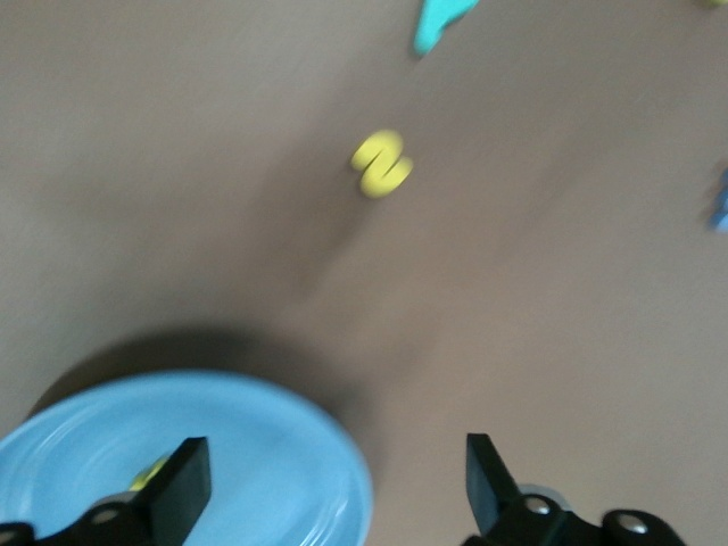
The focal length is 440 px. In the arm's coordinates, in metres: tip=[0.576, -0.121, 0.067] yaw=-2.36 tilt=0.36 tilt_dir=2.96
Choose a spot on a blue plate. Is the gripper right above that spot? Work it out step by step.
Blue plate: pixel (286, 479)
Going straight down, the gripper lands at: (317, 345)
Gap right in the picture ≈ -0.024 m
Gap up in the picture ≈ -0.081 m
Picture right, in the arm's axes = (cos(yaw), sin(yaw)) = (cos(-2.36), sin(-2.36)) = (-0.710, -0.704)
Picture up, in the arm's axes = (-sin(yaw), cos(yaw)) = (0.704, -0.710)
Move = gap right × picture right + gap up × picture up = -0.024 × (-0.710, -0.704) + (-0.081) × (0.704, -0.710) = (-0.040, 0.074) m
Target = tip + move = (0.576, -0.121) + (-0.040, 0.074) = (0.536, -0.047) m
Distance to move = √((-0.040)² + 0.074²) = 0.084 m
Lined up (within 0.02 m)? 0.084 ≥ 0.02, so no
